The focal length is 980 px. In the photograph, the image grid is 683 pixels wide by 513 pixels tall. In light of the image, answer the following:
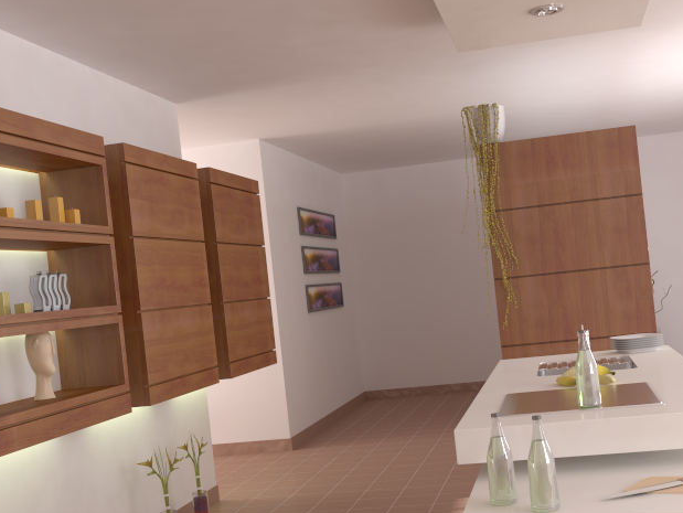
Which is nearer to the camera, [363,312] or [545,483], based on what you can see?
[545,483]

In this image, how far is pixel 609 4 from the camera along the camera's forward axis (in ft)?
14.1

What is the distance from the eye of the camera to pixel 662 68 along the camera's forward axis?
6584 mm

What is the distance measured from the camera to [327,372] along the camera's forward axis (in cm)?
918

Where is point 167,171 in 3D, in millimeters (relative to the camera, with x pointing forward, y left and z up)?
(4976, 872, 425)

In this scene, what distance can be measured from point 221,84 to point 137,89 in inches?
18.8

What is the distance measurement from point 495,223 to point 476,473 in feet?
5.20

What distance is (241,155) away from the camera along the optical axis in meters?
7.90

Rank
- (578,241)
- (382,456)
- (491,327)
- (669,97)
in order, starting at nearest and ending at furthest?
(578,241)
(382,456)
(669,97)
(491,327)

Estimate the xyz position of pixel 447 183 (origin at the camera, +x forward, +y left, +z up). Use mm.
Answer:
(10534, -1144, 784)

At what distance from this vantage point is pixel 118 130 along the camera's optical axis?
5.35 m

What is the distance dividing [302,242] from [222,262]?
3.26m

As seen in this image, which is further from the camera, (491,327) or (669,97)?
(491,327)

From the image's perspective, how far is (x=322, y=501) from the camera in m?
5.75

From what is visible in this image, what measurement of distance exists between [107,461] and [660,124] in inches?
258

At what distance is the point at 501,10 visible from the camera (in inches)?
166

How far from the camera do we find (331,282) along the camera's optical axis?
9754 mm

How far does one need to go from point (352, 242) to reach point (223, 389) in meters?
3.28

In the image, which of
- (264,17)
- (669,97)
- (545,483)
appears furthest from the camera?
(669,97)

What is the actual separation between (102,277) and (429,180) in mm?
6681

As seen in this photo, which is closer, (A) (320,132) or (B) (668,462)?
(B) (668,462)

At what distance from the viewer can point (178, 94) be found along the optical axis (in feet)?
19.5

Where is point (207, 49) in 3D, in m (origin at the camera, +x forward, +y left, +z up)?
(4.96, 0.66, 1.03)
